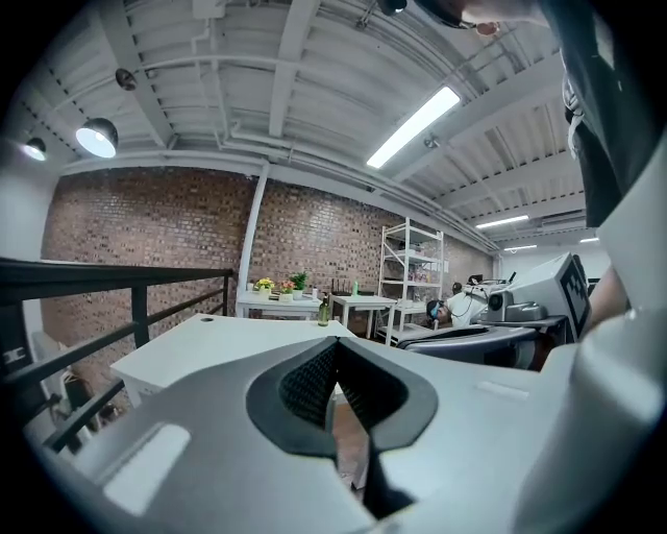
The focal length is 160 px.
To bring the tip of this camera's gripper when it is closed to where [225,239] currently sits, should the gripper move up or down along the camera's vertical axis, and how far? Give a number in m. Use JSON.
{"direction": "up", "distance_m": 0.356}

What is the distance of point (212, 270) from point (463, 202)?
4180 mm

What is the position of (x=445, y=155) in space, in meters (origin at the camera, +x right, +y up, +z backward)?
(1.715, 1.690, -1.916)

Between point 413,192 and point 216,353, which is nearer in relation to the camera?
point 216,353

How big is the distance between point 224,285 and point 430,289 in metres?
3.780

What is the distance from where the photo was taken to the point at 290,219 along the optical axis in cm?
215.3

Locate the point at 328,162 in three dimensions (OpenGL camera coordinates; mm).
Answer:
(-116, 1433, -2023)

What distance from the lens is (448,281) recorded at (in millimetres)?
3672

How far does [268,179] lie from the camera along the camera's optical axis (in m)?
2.053

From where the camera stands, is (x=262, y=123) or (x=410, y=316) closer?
(x=262, y=123)

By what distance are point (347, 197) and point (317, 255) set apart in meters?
1.133

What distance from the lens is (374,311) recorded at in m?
2.646

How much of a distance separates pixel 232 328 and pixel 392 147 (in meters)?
1.944

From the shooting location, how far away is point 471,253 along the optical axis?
14.624ft

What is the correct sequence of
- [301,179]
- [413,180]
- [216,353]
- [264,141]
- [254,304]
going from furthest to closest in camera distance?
[413,180] → [301,179] → [264,141] → [254,304] → [216,353]

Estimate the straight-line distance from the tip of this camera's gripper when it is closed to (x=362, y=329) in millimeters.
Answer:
2698

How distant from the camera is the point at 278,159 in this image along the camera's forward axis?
6.645 feet

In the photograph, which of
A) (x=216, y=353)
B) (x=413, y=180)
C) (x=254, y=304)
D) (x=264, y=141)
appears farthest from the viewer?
(x=413, y=180)

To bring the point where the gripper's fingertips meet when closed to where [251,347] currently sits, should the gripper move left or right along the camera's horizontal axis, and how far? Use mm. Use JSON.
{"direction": "left", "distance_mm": 301}

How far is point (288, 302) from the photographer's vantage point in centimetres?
129.8

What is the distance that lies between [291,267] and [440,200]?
3.484 metres

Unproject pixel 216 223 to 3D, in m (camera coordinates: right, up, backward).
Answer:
(-1.579, 0.510, -1.740)

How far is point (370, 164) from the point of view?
167.9 cm

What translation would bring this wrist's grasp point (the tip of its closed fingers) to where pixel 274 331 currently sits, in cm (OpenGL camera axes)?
(-29.0, -25.7, -54.4)

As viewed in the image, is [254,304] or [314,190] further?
[314,190]

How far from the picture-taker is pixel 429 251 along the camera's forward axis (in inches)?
131.77

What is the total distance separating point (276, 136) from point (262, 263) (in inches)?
64.80
